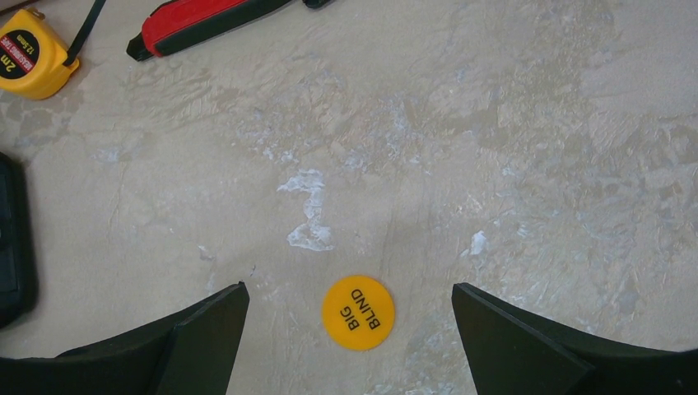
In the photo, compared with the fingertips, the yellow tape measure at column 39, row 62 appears higher.
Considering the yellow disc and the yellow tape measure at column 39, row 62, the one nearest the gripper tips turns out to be the yellow disc.
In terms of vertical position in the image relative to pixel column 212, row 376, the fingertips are further up.
